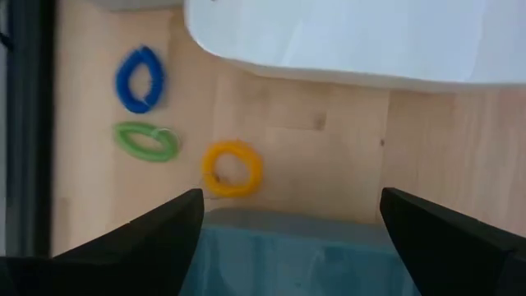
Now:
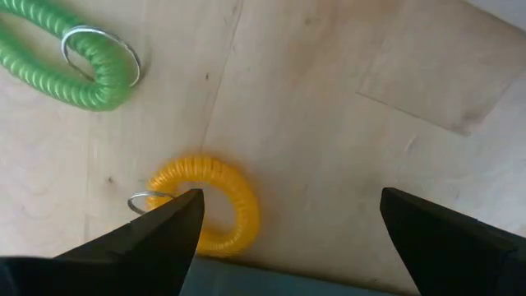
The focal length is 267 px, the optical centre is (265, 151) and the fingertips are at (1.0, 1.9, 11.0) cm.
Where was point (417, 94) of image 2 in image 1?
[291, 119]
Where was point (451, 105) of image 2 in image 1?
[306, 119]
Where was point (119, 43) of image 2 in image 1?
[171, 132]
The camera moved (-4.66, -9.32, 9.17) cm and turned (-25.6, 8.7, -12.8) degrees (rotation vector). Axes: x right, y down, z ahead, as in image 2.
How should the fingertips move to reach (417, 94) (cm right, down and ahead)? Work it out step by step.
Match in image 1: (291, 119)
Lens distortion: small
Corrected for the turn = (291, 119) rotated by (25.6, -8.7, 12.8) degrees = (273, -14)
Disparity in x = 273 - 417 = -144 px
Pixels from centre = 273 - 265 = 8 px
Depth = (focal length · move right - pixels from centre · move ahead) / disparity = (267 · (-4.66) - 8 · 9.17) / (-144) = (-1244.22 - 73.36) / (-144) = -1317.58 / (-144) = 9.1 cm
Right of the camera = (x - centre x) · depth / focal length = (417 - 265) · 9.1 / 267 = 5.2 cm
Down from the camera = (y - centre y) · depth / focal length = (94 - 151) · 9.1 / 267 = -1.9 cm
From the fingertips = (right, down, depth) - fingertips = (5.2, -1.9, 9.1) - (1.0, 1.9, 11.0) = (4.2, -3.8, -1.9) cm
Between the fingers? no
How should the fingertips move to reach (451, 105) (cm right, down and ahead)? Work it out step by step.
Match in image 1: (306, 119)
Lens distortion: small
Corrected for the turn = (306, 119) rotated by (25.6, -8.7, 12.8) degrees = (290, -9)
Disparity in x = 290 - 451 = -161 px
Pixels from centre = 290 - 265 = 25 px
Depth = (focal length · move right - pixels from centre · move ahead) / disparity = (267 · (-4.66) - 25 · 9.17) / (-161) = (-1244.22 - 229.25) / (-161) = -1473.47 / (-161) = 9.2 cm
Right of the camera = (x - centre x) · depth / focal length = (451 - 265) · 9.2 / 267 = 6.4 cm
Down from the camera = (y - centre y) · depth / focal length = (105 - 151) · 9.2 / 267 = -1.6 cm
From the fingertips = (right, down, depth) - fingertips = (6.4, -1.6, 9.2) - (1.0, 1.9, 11.0) = (5.4, -3.5, -1.8) cm
Between the fingers? no
